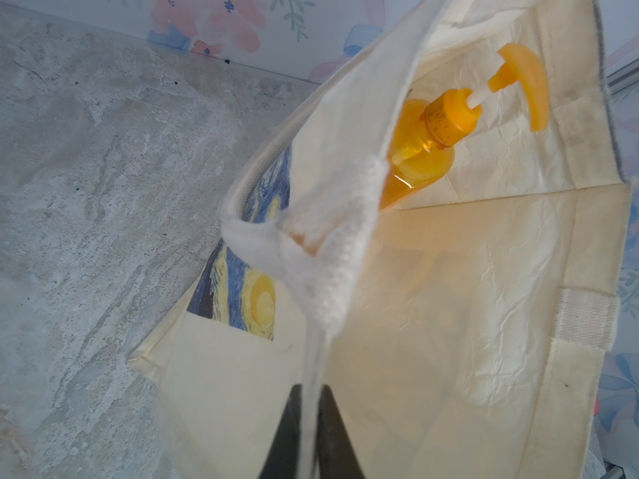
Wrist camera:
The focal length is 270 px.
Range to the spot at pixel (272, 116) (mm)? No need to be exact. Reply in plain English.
Seen from the camera, the spot at pixel (272, 116) lies at a depth of 391 mm.
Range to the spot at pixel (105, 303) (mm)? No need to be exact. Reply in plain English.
The spot at pixel (105, 303) lies at roughly 259 mm from the camera.
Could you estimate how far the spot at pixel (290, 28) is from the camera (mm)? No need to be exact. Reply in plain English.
The spot at pixel (290, 28) lies at roughly 378 mm from the camera.
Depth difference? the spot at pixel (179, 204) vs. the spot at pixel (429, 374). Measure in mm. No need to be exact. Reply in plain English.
Subtracting the depth of the spot at pixel (429, 374) from that of the spot at pixel (179, 204) gives 51 mm.
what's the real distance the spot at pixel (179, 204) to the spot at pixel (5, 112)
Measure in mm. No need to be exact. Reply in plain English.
The distance separating the spot at pixel (179, 204) and the spot at pixel (5, 112) is roughly 178 mm.
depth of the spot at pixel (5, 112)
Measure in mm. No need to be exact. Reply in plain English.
In this image, the depth of the spot at pixel (5, 112) is roughly 260 mm.
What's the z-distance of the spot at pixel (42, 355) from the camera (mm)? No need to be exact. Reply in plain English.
In camera coordinates, the spot at pixel (42, 355) has a depth of 231 mm.
